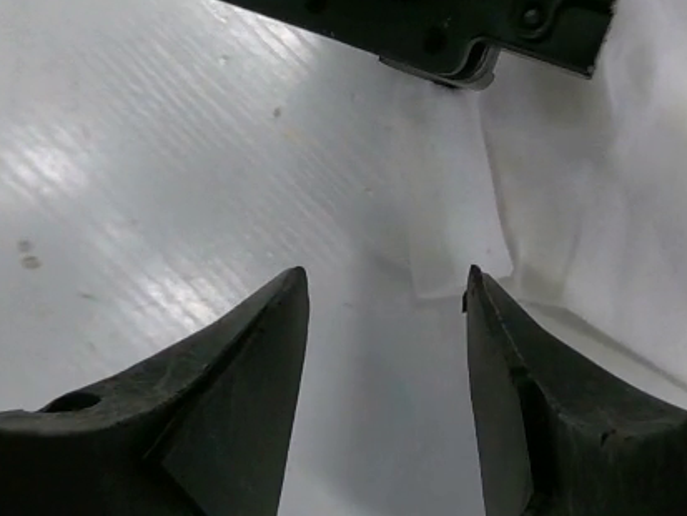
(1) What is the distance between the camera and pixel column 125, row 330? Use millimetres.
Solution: 201 millimetres.
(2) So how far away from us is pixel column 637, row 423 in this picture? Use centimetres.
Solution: 6.7 centimetres.
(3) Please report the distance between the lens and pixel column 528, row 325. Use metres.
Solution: 0.107 metres.
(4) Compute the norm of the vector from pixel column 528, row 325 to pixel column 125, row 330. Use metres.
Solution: 0.133 metres.
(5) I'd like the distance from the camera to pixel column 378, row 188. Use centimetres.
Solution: 19.6 centimetres.
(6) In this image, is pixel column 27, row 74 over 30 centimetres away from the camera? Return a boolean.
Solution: False
